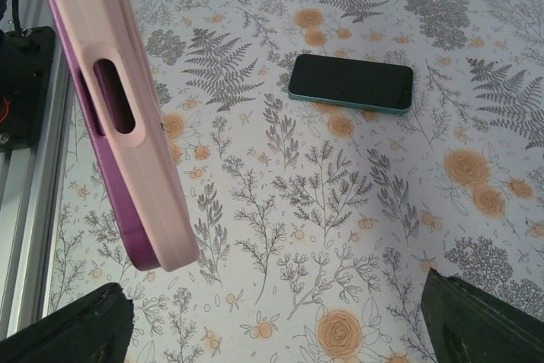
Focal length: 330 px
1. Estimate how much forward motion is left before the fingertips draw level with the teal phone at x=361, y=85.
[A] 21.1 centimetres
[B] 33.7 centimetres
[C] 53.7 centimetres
B
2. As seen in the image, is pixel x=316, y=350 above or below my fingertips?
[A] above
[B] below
B
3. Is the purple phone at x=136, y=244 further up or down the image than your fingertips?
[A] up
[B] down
A
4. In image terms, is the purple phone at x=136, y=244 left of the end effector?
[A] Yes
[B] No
A
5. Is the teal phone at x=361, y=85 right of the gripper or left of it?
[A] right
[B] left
A
